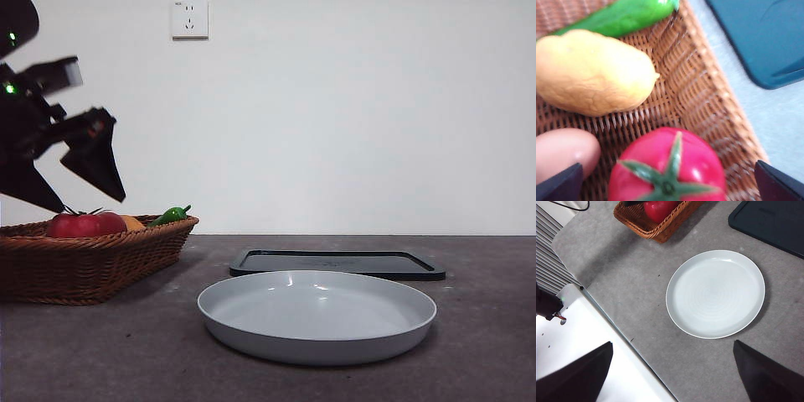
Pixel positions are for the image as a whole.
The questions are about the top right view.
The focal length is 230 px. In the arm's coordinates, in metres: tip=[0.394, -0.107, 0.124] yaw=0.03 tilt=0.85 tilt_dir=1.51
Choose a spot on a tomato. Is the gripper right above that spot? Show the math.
Tomato: at (669, 186)
Spot straight below the gripper: (669, 174)
Offset right in the image: about 0.000 m
Offset up in the image: about -0.006 m
Image right, in the arm's axes = (cos(yaw), sin(yaw)) = (cos(0.03), sin(0.03)) = (1.000, 0.030)
Image up, in the arm's axes = (-sin(yaw), cos(yaw)) = (-0.030, 1.000)
Move = offset right * image right + offset up * image up = 0.000 * (1.000, 0.030) + (-0.006) * (-0.030, 1.000) = (0.000, -0.006) m
Goal = tip + move = (0.394, -0.107) + (0.000, -0.006) = (0.394, -0.113) m
Length of the move = sqrt(0.000^2 + (-0.006)^2) = 0.006 m
Lined up (within 0.02 m)? 0.006 < 0.02, so yes
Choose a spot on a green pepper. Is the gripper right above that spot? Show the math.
Green pepper: at (624, 13)
Spot straight below the gripper: (669, 174)
Offset right in the image: about -0.039 m
Offset up in the image: about 0.142 m
Image right, in the arm's axes = (cos(yaw), sin(yaw)) = (cos(0.03), sin(0.03)) = (1.000, 0.030)
Image up, in the arm's axes = (-sin(yaw), cos(yaw)) = (-0.030, 1.000)
Move = offset right * image right + offset up * image up = -0.039 * (1.000, 0.030) + 0.142 * (-0.030, 1.000) = (-0.043, 0.141) m
Goal = tip + move = (0.394, -0.107) + (-0.043, 0.141) = (0.351, 0.034) m
Length of the move = sqrt((-0.043)^2 + 0.141^2) = 0.147 m
Lined up (within 0.02 m)? 0.147 >= 0.02, so no
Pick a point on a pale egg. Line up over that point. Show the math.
Pale egg: at (554, 156)
Spot straight below the gripper: (669, 174)
Offset right in the image: about -0.076 m
Offset up in the image: about 0.017 m
Image right, in the arm's axes = (cos(yaw), sin(yaw)) = (cos(0.03), sin(0.03)) = (1.000, 0.030)
Image up, in the arm's axes = (-sin(yaw), cos(yaw)) = (-0.030, 1.000)
Move = offset right * image right + offset up * image up = -0.076 * (1.000, 0.030) + 0.017 * (-0.030, 1.000) = (-0.077, 0.015) m
Goal = tip + move = (0.394, -0.107) + (-0.077, 0.015) = (0.317, -0.092) m
Length of the move = sqrt((-0.077)^2 + 0.015^2) = 0.078 m
Already lined up (within 0.02 m)? 0.078 >= 0.02, so no
